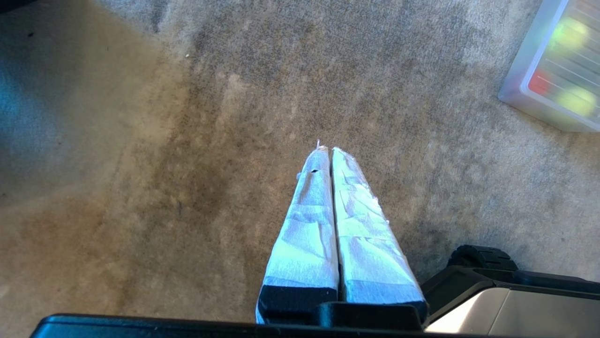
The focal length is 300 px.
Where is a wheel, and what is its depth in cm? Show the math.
Position in the image: (484, 257)
Edge pixels: (451, 254), (511, 259)
Size in the image = √((511 − 451)² + (259 − 254)²) = 60 px
Real size ≈ 10.4 cm
Depth = focal length × real size ÷ size in the image = 300 × 10.4 ÷ 60 = 52.0 cm
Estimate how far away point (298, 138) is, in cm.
57.3
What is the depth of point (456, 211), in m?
0.586
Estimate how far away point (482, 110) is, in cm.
57.9
